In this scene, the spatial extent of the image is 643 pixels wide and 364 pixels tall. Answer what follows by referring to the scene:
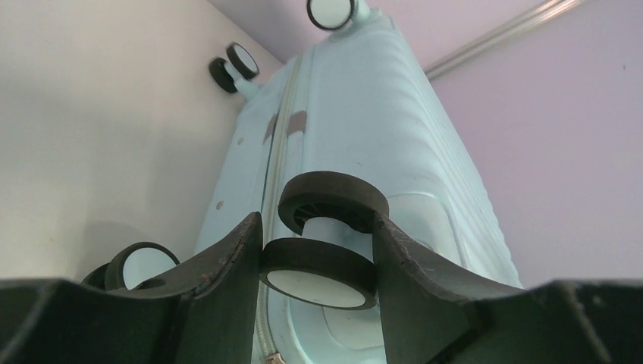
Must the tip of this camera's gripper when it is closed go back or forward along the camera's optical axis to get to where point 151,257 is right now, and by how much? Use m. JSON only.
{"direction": "forward", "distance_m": 0.090}

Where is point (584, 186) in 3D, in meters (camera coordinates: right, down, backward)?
(0.484, 0.005, -0.598)

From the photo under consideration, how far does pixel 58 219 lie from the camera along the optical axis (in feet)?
0.775

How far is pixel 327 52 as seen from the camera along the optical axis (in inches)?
15.98

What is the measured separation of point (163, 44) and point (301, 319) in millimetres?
383

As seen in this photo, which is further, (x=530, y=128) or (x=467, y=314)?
(x=530, y=128)

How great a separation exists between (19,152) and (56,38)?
0.122 meters

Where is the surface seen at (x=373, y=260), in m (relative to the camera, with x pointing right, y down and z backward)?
(0.022, 0.034, -0.142)

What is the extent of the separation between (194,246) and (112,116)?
146mm

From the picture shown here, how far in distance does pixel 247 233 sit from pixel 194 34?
447 millimetres

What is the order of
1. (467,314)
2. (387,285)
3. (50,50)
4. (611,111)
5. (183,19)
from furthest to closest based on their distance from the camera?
(611,111), (183,19), (50,50), (387,285), (467,314)

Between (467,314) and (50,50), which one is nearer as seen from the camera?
(467,314)

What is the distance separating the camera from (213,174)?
0.390 metres

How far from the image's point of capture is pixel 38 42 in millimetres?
273

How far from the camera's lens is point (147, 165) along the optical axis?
0.318 m

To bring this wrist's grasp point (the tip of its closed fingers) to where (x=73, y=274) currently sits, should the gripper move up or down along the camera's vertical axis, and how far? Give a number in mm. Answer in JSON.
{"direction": "down", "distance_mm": 47}

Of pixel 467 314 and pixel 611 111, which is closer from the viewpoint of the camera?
pixel 467 314

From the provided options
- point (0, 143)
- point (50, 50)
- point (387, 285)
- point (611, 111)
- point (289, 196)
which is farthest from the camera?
point (611, 111)

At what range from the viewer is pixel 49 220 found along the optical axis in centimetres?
23.1

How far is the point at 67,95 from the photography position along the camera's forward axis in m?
0.277

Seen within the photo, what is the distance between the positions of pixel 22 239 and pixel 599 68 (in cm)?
88.5

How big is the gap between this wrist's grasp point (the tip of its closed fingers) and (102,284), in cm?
17.6

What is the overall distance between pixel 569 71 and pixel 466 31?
21.9cm

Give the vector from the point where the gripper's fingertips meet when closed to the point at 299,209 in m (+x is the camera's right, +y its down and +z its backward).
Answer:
(-0.009, -0.006, 0.004)

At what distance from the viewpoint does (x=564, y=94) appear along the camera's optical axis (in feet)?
2.130

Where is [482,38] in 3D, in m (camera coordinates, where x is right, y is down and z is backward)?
(0.359, -0.326, -0.728)

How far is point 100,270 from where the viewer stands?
0.774 feet
